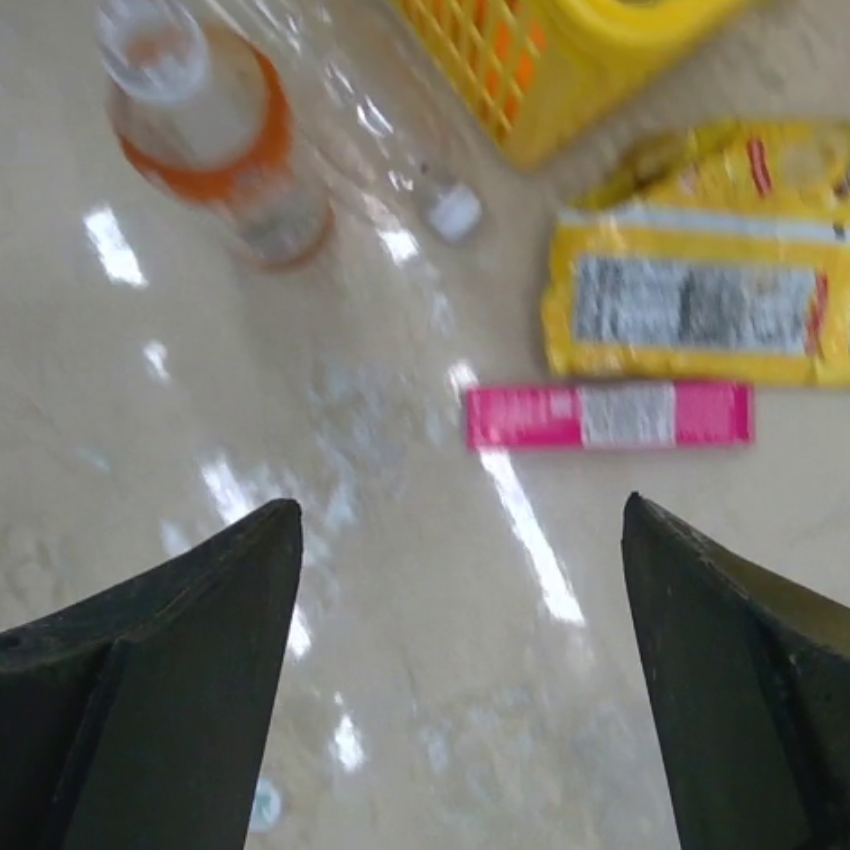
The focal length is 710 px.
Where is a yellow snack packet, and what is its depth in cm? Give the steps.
Position in the image: (742, 249)
Endpoints: (729, 378), (743, 124)
Span in pixels = √((743 − 729)² + (378 − 124)²) = 254 px
Physical span ≈ 14.5 cm
Depth = focal length × physical span ÷ span in pixels = 710 × 14.5 ÷ 254 = 40.5 cm
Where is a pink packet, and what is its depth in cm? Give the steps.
Position in the image: (645, 415)
Endpoints: (466, 415), (753, 415)
Span in pixels = 753 − 466 = 287 px
Physical span ≈ 16.9 cm
Depth = focal length × physical span ÷ span in pixels = 710 × 16.9 ÷ 287 = 41.8 cm
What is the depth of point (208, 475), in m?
0.43
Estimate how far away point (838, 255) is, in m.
0.42
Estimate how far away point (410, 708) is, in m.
0.44
